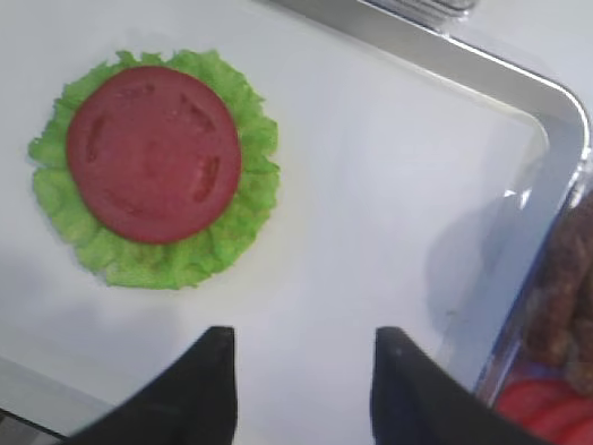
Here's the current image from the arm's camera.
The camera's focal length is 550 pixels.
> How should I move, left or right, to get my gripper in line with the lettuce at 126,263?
I'm going with left.
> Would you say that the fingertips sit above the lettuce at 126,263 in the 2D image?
No.
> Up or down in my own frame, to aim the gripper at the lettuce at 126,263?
The gripper should go down.
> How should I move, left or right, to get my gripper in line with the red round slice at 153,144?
I'm going with left.
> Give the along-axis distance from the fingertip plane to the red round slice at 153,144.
About 6.5 in.
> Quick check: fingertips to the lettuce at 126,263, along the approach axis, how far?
It's 6.0 in.
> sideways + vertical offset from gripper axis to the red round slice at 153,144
Go 2.9 in left and 1.0 in up.
